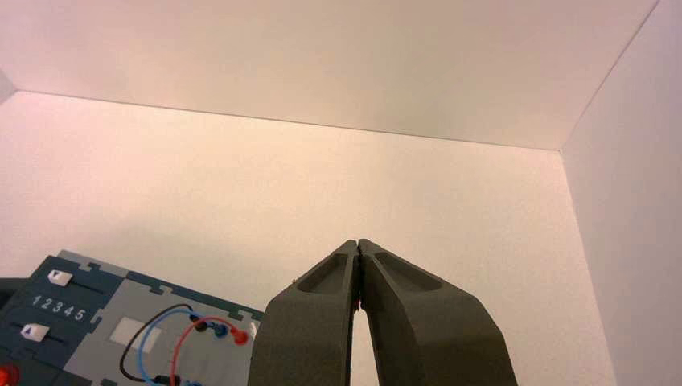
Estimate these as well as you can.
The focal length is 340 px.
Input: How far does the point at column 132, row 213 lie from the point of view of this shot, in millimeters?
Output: 497 millimeters
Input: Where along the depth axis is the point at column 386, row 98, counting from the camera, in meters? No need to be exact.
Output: 0.54 meters
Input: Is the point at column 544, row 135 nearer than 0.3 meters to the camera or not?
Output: no
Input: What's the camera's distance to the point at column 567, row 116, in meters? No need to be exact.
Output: 0.49 meters
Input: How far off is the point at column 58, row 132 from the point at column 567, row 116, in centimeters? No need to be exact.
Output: 85 centimeters
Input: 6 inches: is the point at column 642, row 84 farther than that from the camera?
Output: yes
